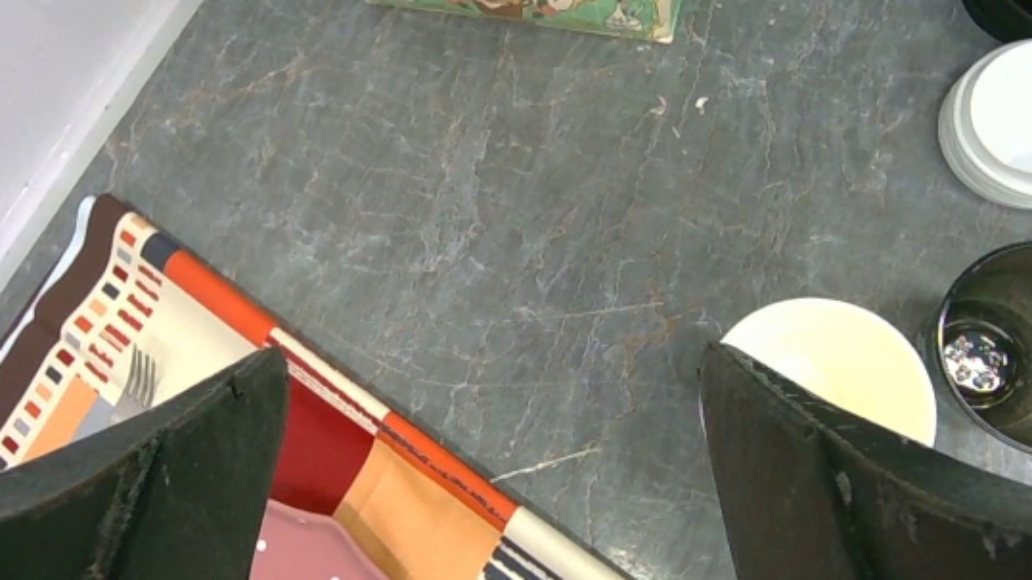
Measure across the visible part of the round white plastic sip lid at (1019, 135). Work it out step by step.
Physical size ≈ 8.6 cm
Edges: (1019, 41), (1019, 207)
Size in the image = 207 − 41 = 166 px
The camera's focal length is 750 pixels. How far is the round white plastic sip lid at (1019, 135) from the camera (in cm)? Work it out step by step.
Depth = focal length × physical size / size in the image = 750 × 8.6 / 166 = 38.9 cm
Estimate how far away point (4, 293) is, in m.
0.536
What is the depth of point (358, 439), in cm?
44.5
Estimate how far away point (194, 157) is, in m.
0.520
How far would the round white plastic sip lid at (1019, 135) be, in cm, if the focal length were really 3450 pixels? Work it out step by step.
Depth = focal length × physical size / size in the image = 3450 × 8.6 / 166 = 178.7 cm
